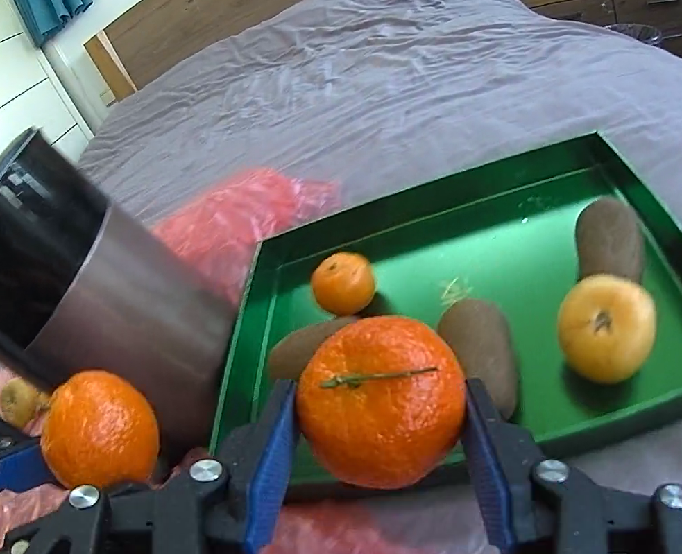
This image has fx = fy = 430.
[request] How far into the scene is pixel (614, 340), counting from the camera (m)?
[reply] I'd say 0.161 m.
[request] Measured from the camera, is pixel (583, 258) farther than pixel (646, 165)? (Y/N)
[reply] N.
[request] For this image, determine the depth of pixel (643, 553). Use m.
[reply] Its depth is about 0.053 m.
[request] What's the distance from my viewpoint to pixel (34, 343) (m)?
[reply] I'd say 0.198 m.
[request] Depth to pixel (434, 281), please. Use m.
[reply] Approximately 0.286 m.
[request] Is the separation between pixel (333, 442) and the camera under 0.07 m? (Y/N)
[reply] N.
